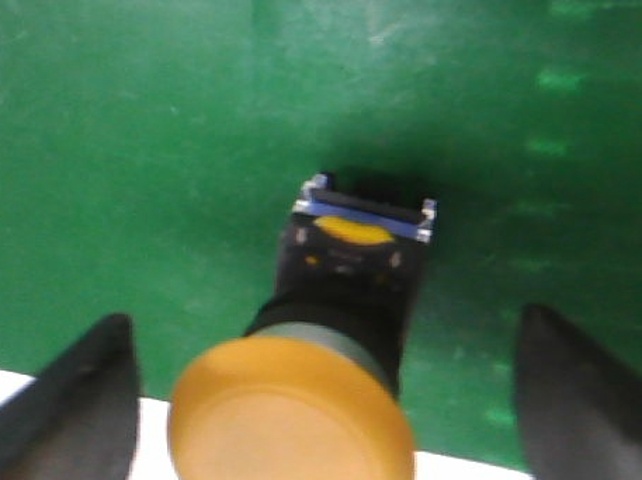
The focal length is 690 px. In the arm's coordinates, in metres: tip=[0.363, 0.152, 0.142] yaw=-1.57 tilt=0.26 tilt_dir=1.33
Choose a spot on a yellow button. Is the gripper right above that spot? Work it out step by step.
Yellow button: at (288, 437)
Going straight down, the gripper lands at: (340, 364)
Error right in the picture ≈ -0.004 m
Error up in the picture ≈ -0.002 m
Picture right, in the arm's axes = (cos(yaw), sin(yaw)) = (cos(-1.57), sin(-1.57)) = (0.001, -1.000)
Picture up, in the arm's axes = (-sin(yaw), cos(yaw)) = (1.000, 0.001)
Move = error right × picture right + error up × picture up = -0.004 × (0.001, -1.000) + (-0.002) × (1.000, 0.001) = (-0.002, 0.004) m
New position = tip + move = (0.363, 0.152) + (-0.002, 0.004) = (0.361, 0.156) m
Distance to move = √((-0.002)² + 0.004²) = 0.004 m
Lined up (within 0.02 m)? 0.004 < 0.02, so yes
